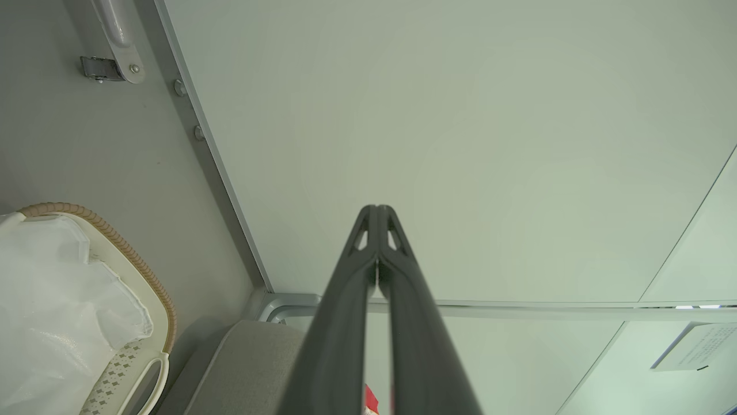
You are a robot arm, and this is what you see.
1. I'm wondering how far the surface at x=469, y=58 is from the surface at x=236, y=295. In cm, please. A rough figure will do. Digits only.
87
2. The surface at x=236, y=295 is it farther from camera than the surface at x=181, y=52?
yes
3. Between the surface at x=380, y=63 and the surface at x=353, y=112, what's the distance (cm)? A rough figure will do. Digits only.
11
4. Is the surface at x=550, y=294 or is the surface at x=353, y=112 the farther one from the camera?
surface at x=550, y=294
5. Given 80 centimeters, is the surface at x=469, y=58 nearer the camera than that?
yes
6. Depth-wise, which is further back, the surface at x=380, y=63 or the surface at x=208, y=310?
surface at x=208, y=310
